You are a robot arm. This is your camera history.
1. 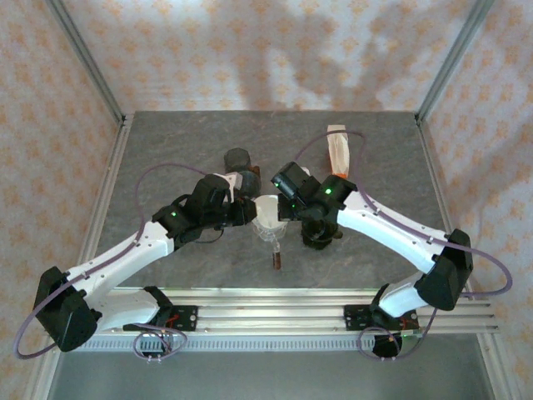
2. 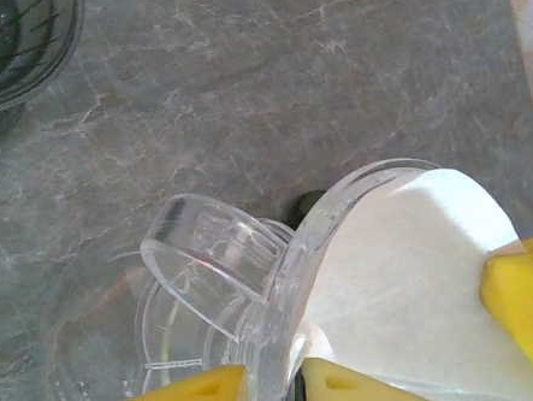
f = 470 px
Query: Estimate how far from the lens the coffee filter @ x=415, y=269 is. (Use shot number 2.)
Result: Estimated at 14.0 cm.
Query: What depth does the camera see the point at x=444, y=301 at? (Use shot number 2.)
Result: Estimated at 14.6 cm.
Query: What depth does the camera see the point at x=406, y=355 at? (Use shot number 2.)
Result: Close to 14.4 cm.
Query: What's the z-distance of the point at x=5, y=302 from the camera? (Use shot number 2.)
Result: Approximately 22.1 cm.
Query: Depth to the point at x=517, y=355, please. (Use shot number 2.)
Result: 14.6 cm from the camera.
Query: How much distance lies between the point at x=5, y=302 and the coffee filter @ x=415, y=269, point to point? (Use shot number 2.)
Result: My estimate is 18.9 cm.
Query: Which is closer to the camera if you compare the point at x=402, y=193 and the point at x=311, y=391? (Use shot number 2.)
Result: The point at x=311, y=391 is nearer the lens.
